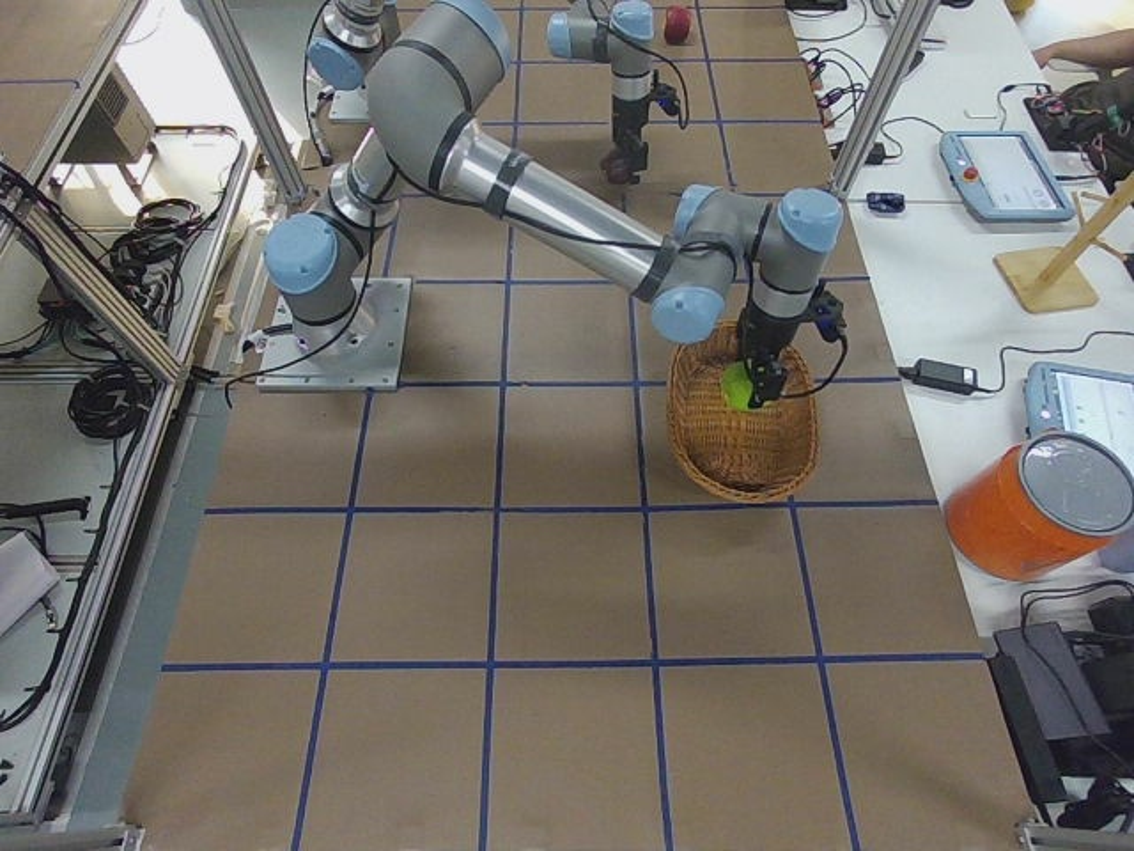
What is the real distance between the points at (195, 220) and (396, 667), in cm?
200.1
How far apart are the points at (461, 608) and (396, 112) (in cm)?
68.0
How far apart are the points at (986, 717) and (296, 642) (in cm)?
98.4
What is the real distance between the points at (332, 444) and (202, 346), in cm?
131.2
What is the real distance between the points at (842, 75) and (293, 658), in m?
1.86
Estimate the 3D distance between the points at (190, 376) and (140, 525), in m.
0.48
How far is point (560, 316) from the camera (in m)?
1.26
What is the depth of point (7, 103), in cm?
153.3
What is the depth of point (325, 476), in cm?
109.6
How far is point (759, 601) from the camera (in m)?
0.99
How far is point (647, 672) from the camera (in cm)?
93.8
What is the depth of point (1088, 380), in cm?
122.6
